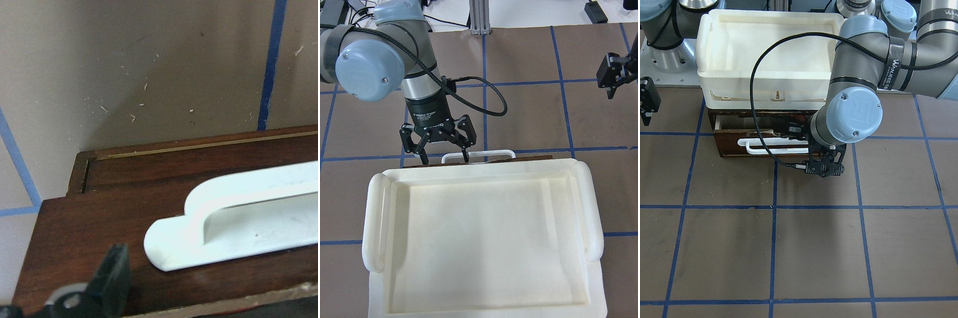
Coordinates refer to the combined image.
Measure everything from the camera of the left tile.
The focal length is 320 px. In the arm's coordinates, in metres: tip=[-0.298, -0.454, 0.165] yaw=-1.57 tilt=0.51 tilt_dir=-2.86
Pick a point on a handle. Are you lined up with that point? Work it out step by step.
Handle: pixel (287, 209)
Going straight down, the gripper lands at: (188, 88)
Offset right in the picture ~ 0.043 m
Offset up in the picture ~ -0.013 m
Picture right, in the arm's axes = (cos(yaw), sin(yaw)) = (cos(-1.57), sin(-1.57)) = (0.001, -1.000)
Picture up, in the arm's axes = (-sin(yaw), cos(yaw)) = (1.000, 0.001)
Move = offset right * picture right + offset up * picture up = 0.043 * (0.001, -1.000) + (-0.013) * (1.000, 0.001) = (-0.013, -0.043) m
Goal = tip + move = (-0.298, -0.454) + (-0.013, -0.043) = (-0.311, -0.497) m
Length of the move = sqrt((-0.013)**2 + (-0.043)**2) = 0.045 m
Lined up (within 0.02 m)? 0.045 >= 0.02, so no
